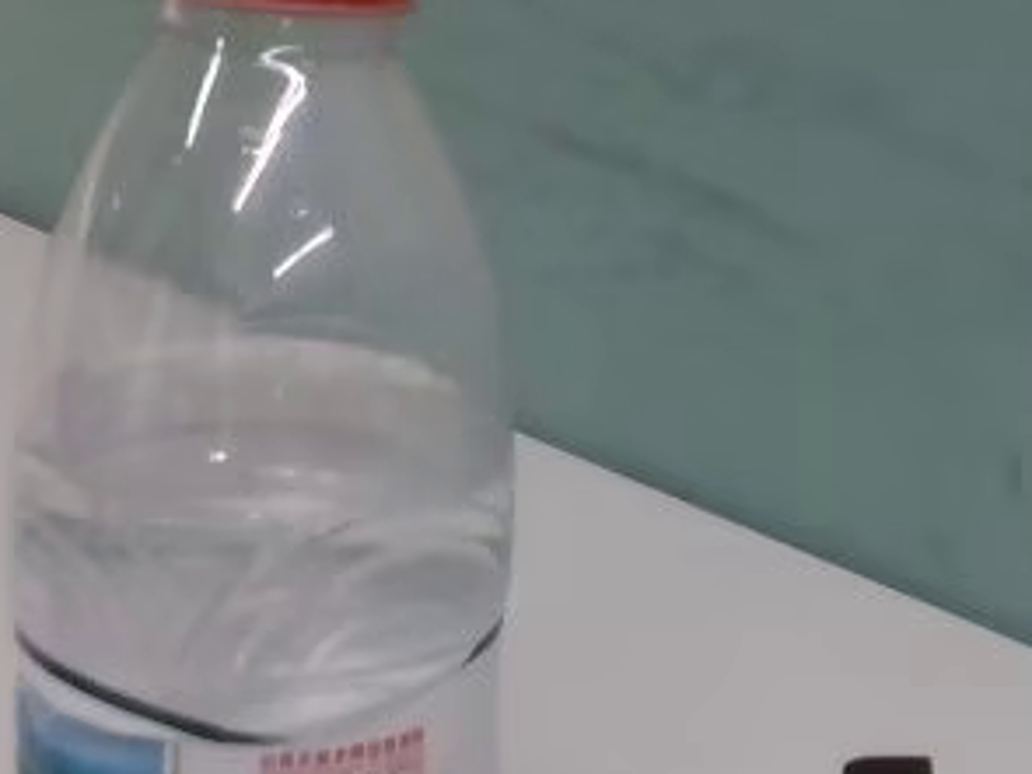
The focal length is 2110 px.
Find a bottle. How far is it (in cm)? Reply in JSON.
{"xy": [264, 429], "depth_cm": 25.7}
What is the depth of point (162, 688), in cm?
26.0
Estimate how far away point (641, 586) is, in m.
0.606
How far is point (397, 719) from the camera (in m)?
0.272
